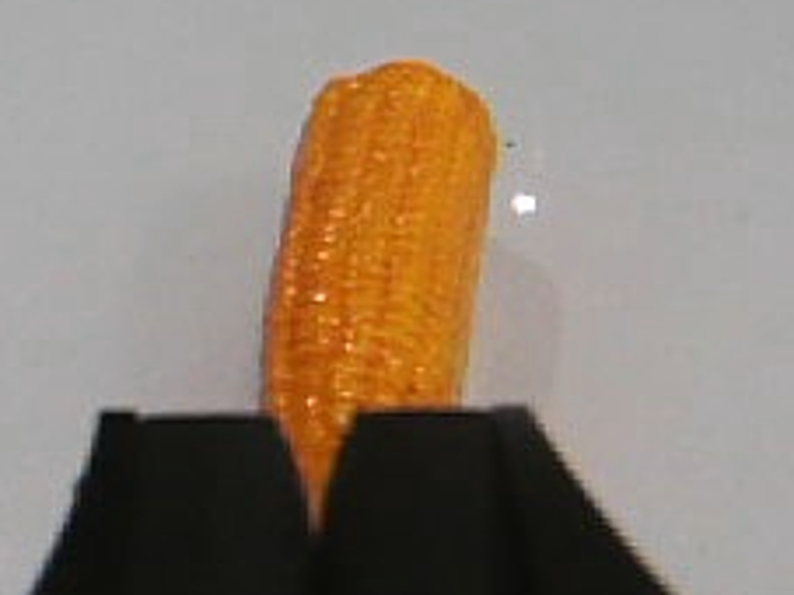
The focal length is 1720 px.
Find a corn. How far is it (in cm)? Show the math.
Pixel: (376, 281)
Edge pixels: (275, 273), (469, 301)
Size in the image = √((469 - 275)² + (301 - 273)²) = 196 px
Physical size ≈ 4.0 cm
Depth = focal length · physical size / size in the image = 1720 · 4.0 / 196 = 35.1 cm
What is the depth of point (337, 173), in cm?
36.9
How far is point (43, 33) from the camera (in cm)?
52.2
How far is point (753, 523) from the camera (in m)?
0.331
